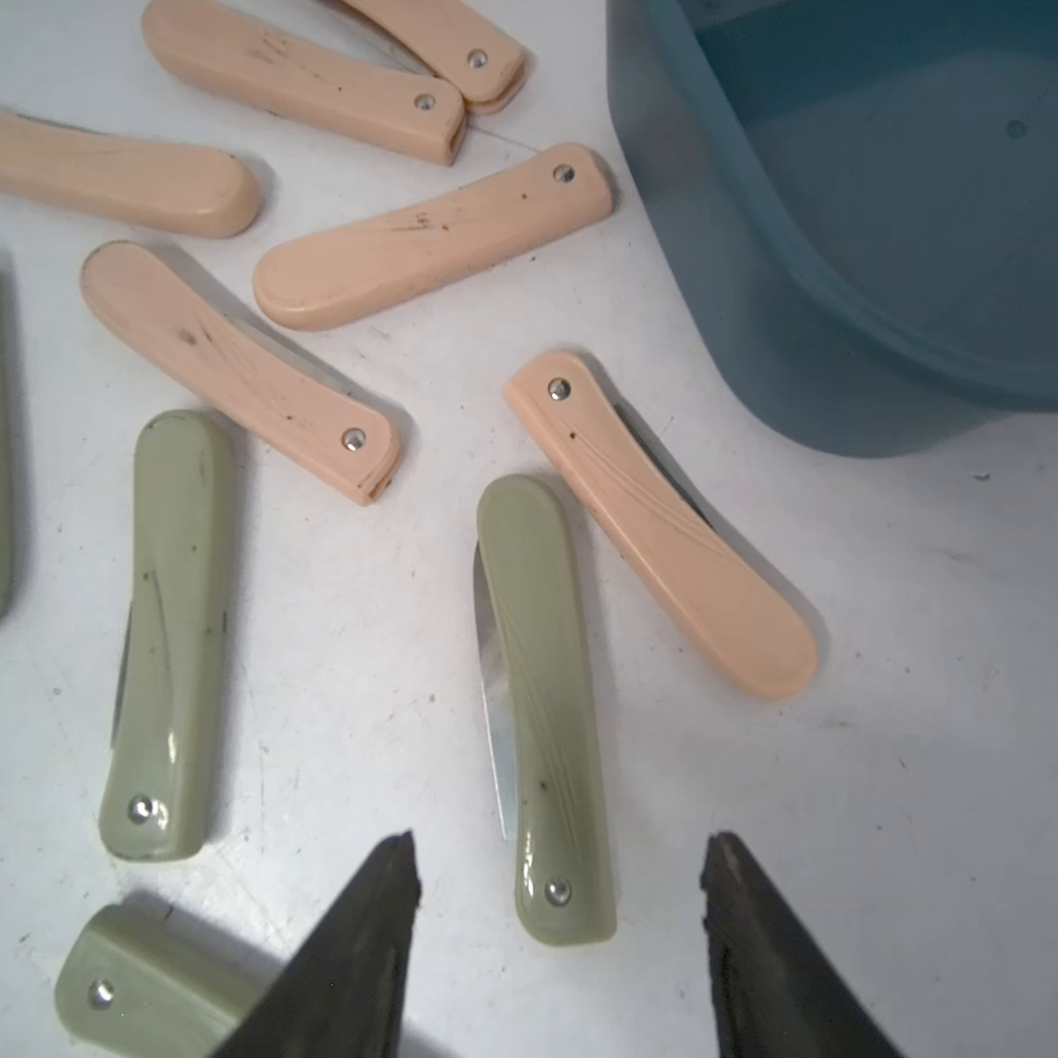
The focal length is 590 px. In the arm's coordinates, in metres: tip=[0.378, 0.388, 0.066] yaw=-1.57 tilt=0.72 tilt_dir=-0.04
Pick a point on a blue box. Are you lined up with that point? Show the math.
Blue box: pixel (1019, 228)
Where the gripper would land if lowered straight down: (557, 819)
Gap right in the image ≈ 0.128 m
Gap up in the image ≈ 0.144 m
Image right, in the arm's axes = (cos(yaw), sin(yaw)) = (cos(-1.57), sin(-1.57)) = (0.001, -1.000)
Image up, in the arm's axes = (-sin(yaw), cos(yaw)) = (1.000, 0.001)
Move = gap right · image right + gap up · image up = 0.128 · (0.001, -1.000) + 0.144 · (1.000, 0.001) = (0.144, -0.128) m
Goal = tip + move = (0.378, 0.388) + (0.144, -0.128) = (0.522, 0.260) m
Distance to move = √(0.144² + (-0.128)²) = 0.193 m
Lined up (within 0.02 m)? 0.193 ≥ 0.02, so no
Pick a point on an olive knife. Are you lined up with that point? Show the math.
Olive knife: pixel (546, 695)
Where the gripper would land if lowered straight down: (557, 819)
Gap right in the image ≈ -0.003 m
Gap up in the image ≈ 0.025 m
Image right, in the arm's axes = (cos(yaw), sin(yaw)) = (cos(-1.57), sin(-1.57)) = (0.001, -1.000)
Image up, in the arm's axes = (-sin(yaw), cos(yaw)) = (1.000, 0.001)
Move = gap right · image right + gap up · image up = -0.003 · (0.001, -1.000) + 0.025 · (1.000, 0.001) = (0.025, 0.003) m
Goal = tip + move = (0.378, 0.388) + (0.025, 0.003) = (0.403, 0.391) m
Distance to move = √(0.025² + 0.003²) = 0.025 m
Lined up (within 0.02 m)? 0.025 ≥ 0.02, so no
